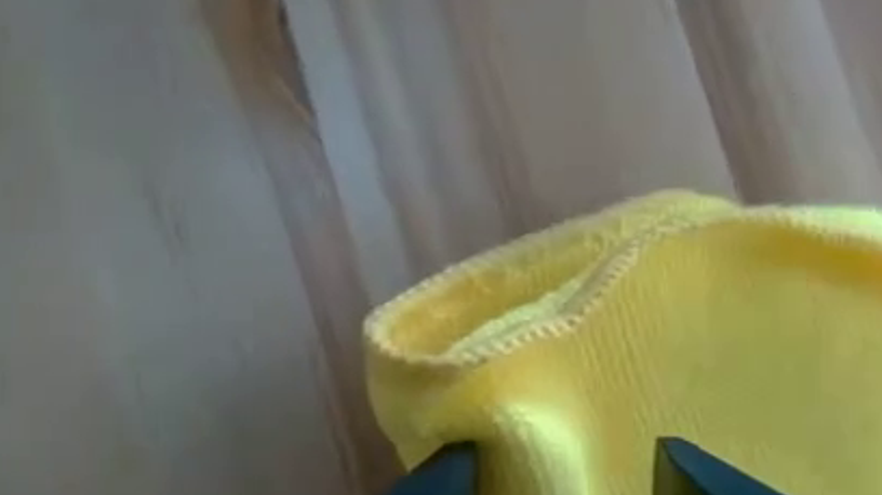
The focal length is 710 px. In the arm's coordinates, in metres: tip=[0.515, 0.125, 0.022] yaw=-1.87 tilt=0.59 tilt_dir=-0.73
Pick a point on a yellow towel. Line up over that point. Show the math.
Yellow towel: pixel (805, 336)
Spot straight below the gripper: (569, 468)
Error right in the image ≈ 0.049 m
Error up in the image ≈ 0.025 m
Image right, in the arm's axes = (cos(yaw), sin(yaw)) = (cos(-1.87), sin(-1.87)) = (-0.295, -0.956)
Image up, in the arm's axes = (-sin(yaw), cos(yaw)) = (0.956, -0.295)
Move = error right × image right + error up × image up = 0.049 × (-0.295, -0.956) + 0.025 × (0.956, -0.295) = (0.009, -0.054) m
Target = tip + move = (0.515, 0.125) + (0.009, -0.054) = (0.524, 0.071) m
Length of the move = √(0.009² + (-0.054)²) = 0.055 m
Lined up already (within 0.02 m)? 0.055 ≥ 0.02, so no
